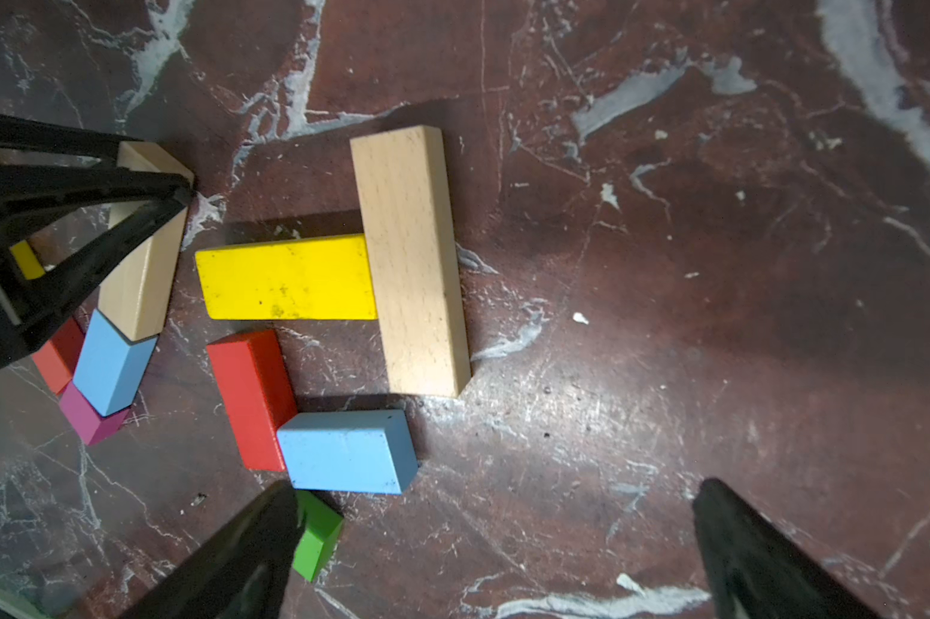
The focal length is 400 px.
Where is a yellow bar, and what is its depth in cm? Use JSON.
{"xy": [305, 277], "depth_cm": 16.0}
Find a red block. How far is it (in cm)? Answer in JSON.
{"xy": [246, 357], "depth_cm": 18.0}
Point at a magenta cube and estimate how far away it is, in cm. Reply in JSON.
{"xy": [94, 429], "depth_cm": 23.7}
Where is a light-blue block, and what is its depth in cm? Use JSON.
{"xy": [349, 451], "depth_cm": 17.1}
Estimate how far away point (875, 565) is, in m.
0.13
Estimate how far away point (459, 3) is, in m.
0.13
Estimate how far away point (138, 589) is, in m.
0.29
